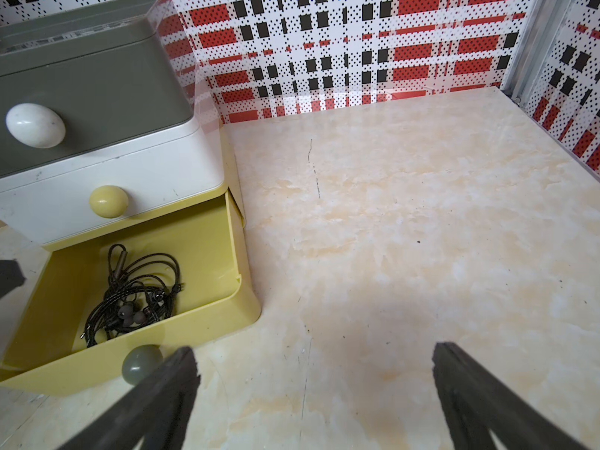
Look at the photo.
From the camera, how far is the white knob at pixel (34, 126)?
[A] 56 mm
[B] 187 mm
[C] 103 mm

[B] 187 mm

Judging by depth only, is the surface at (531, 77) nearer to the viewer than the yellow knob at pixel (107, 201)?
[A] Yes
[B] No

[B] No

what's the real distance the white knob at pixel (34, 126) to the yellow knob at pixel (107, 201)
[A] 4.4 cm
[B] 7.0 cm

[B] 7.0 cm

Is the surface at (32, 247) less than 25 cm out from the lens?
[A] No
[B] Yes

[A] No

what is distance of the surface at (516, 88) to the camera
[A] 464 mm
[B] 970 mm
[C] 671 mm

[A] 464 mm

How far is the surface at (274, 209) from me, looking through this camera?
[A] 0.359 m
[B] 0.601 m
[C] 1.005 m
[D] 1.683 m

[A] 0.359 m

